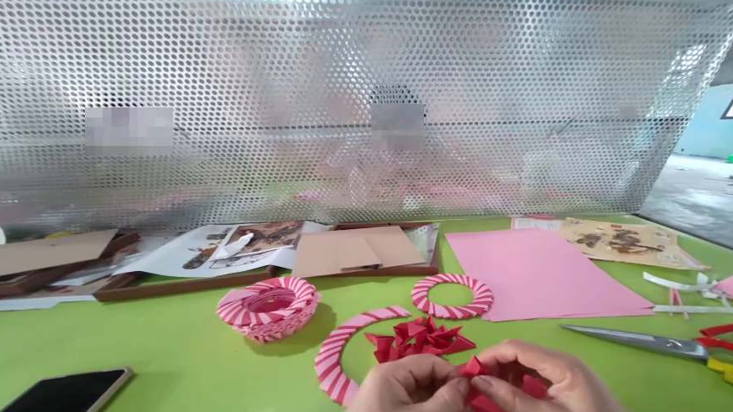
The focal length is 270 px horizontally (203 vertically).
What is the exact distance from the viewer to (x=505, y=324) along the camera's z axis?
0.854ft

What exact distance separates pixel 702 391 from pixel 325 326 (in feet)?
1.213

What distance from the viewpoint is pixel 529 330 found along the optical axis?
9.64 inches

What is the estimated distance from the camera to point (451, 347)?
9.32 inches

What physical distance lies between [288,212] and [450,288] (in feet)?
1.545

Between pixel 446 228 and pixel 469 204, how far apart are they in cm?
20.9

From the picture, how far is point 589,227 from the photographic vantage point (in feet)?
1.594

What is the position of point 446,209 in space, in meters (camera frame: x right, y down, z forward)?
(0.217, 0.011, 0.690)

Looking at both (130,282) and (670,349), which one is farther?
(130,282)

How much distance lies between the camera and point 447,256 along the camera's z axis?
44.2cm

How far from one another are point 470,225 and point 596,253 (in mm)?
248

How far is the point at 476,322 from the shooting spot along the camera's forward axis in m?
0.272

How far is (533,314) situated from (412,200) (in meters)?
0.541

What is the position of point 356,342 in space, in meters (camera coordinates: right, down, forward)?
(-0.011, 0.199, 0.272)

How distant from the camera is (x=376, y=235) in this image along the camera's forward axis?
0.518 meters

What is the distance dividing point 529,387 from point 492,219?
479 millimetres

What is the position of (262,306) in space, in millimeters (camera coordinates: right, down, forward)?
(-126, 168, 340)

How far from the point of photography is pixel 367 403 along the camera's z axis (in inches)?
5.61

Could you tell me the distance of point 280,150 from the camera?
1.176 metres
